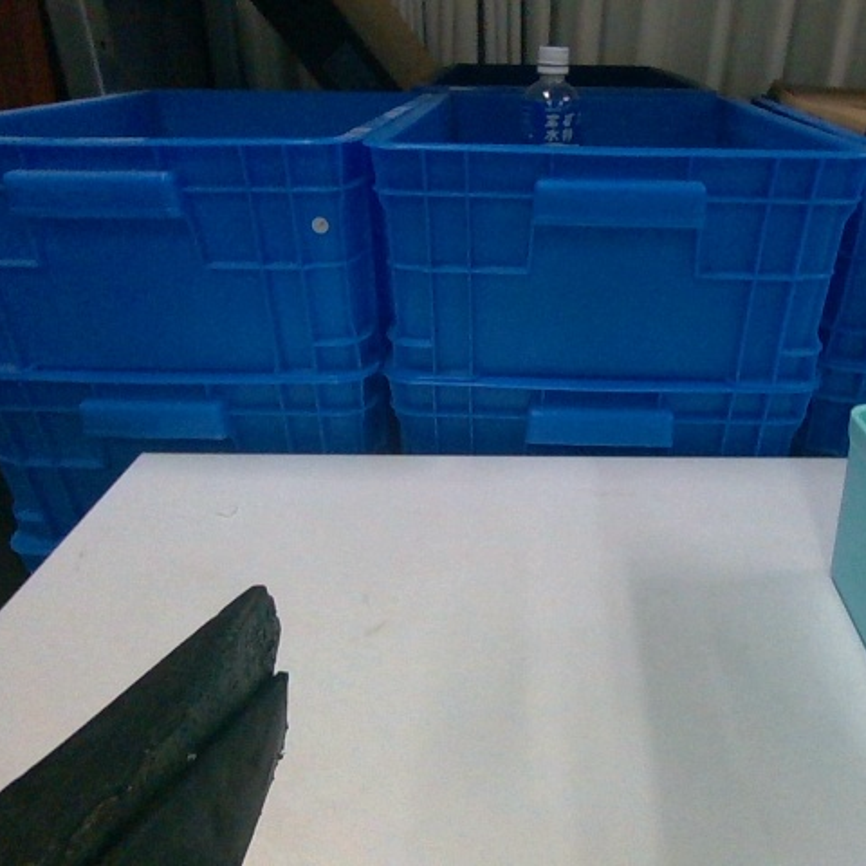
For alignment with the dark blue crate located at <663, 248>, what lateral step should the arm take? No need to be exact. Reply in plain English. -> 3 in right or so.
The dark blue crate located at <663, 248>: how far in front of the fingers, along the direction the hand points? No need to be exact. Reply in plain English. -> Around 16 in forward.
